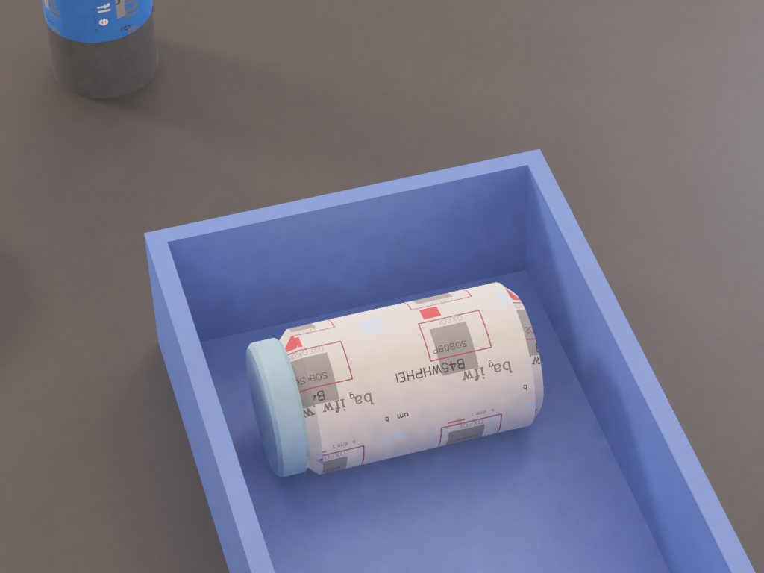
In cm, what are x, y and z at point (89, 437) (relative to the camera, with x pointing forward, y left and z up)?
(115.8, 14.1, -7.3)

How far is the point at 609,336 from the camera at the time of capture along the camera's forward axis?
109.9 centimetres

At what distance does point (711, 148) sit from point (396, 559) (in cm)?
33.0

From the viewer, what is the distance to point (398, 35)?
4.501 ft

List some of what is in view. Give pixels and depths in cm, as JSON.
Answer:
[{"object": "jar", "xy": [395, 380], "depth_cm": 109.2}]

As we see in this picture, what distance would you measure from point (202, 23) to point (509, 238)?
274 mm

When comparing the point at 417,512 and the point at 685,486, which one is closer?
the point at 685,486

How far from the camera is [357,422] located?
3.579 ft

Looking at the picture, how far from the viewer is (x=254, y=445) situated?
45.18 inches

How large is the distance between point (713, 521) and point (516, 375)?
133 mm

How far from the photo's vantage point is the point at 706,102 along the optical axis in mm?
1323

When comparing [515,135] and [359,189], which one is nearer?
[359,189]

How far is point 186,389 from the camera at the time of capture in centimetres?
111.1

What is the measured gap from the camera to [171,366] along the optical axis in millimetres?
1158

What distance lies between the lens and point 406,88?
4.390ft

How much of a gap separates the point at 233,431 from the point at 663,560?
21.7 centimetres

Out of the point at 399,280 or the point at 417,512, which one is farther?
the point at 399,280

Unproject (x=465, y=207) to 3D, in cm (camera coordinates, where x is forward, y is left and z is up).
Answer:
(118.6, -4.1, 3.9)
